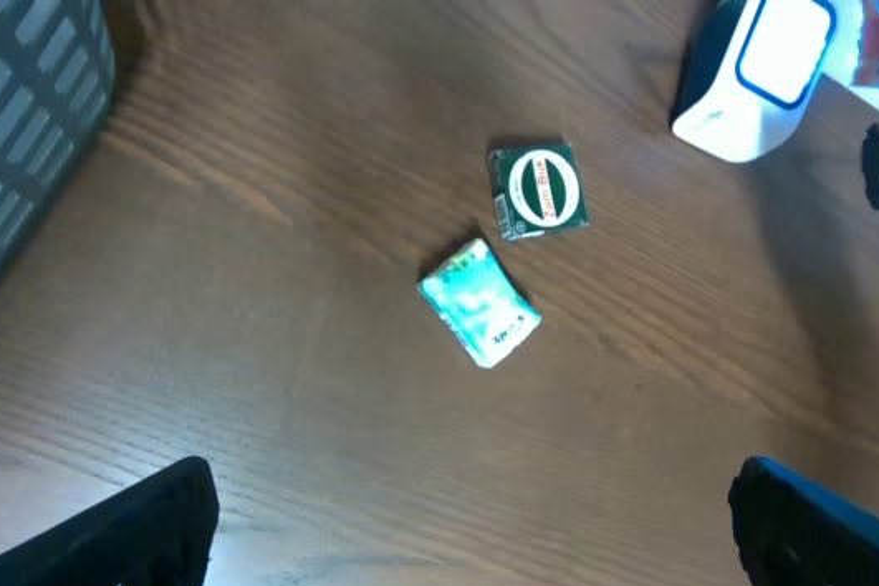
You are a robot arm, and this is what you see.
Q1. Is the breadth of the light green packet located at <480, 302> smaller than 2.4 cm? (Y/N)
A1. N

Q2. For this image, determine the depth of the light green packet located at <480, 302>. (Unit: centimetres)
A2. 36.1 cm or so.

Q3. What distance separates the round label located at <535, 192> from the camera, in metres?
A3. Roughly 0.390 m from the viewpoint.

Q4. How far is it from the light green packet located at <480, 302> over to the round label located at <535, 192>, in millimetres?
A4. Around 93 mm.

